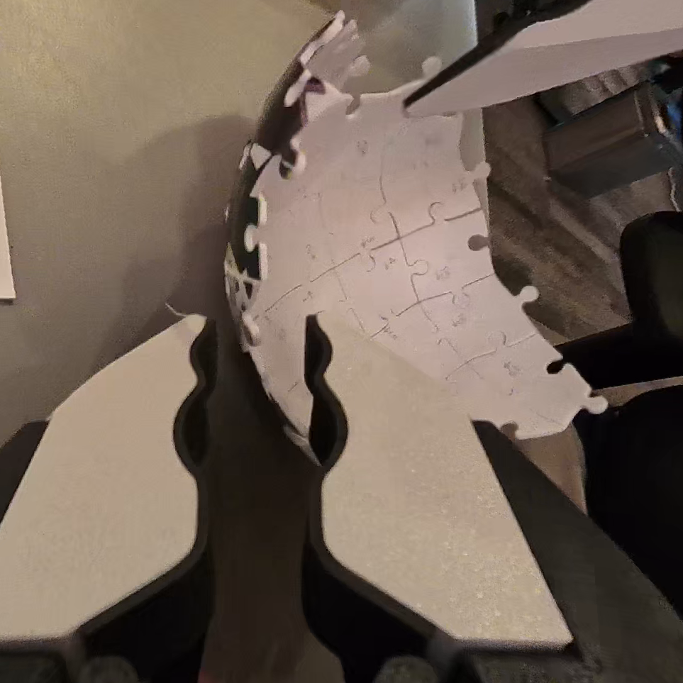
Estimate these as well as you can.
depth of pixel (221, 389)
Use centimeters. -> Approximately 16.6 centimeters.
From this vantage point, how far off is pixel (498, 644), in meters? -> Around 0.064 meters.
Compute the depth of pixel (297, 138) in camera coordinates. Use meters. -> The depth is 0.134 meters.
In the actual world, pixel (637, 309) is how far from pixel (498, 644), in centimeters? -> Looks like 26.9 centimeters.
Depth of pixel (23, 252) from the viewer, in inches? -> 5.1 inches from the camera.
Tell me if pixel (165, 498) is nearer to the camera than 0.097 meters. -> Yes
